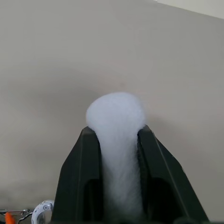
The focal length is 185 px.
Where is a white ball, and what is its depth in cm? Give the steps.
Location: (115, 109)
Endpoints: (115, 92), (115, 213)
Size in the image = 213 − 92 = 121 px
True size ≈ 5.1 cm
Distance from the camera = focal length × true size / size in the image = 185 × 5.1 / 121 = 7.8 cm
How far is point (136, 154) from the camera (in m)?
0.070
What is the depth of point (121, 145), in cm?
7.1
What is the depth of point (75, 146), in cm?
7.4
